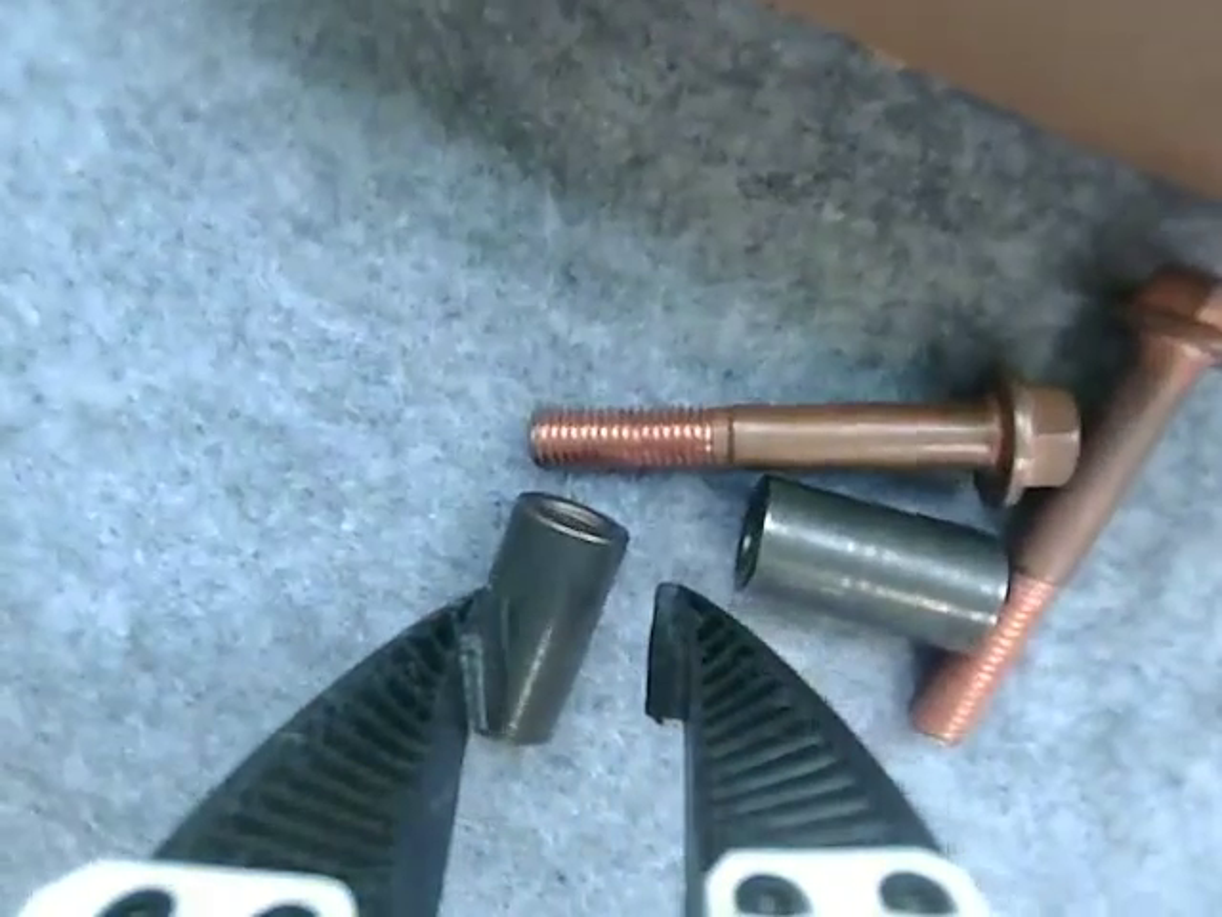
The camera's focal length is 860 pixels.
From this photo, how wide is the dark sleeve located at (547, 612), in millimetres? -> 16mm
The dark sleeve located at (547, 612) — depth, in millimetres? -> 117mm
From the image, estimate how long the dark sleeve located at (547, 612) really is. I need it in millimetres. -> 34mm
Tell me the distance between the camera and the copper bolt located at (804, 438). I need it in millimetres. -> 123mm
